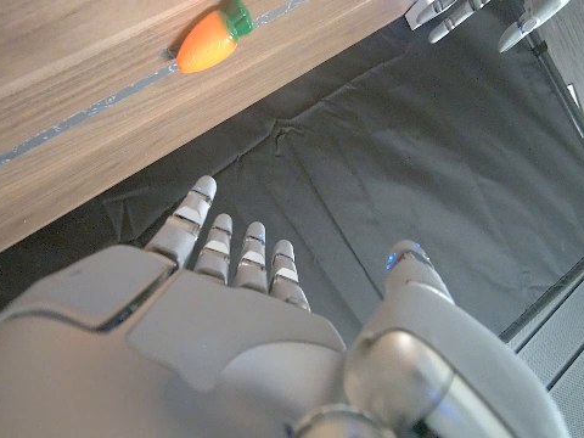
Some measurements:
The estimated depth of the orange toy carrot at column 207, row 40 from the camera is 27 centimeters.
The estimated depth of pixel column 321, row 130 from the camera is 62 centimeters.
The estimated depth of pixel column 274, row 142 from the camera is 59 centimeters.
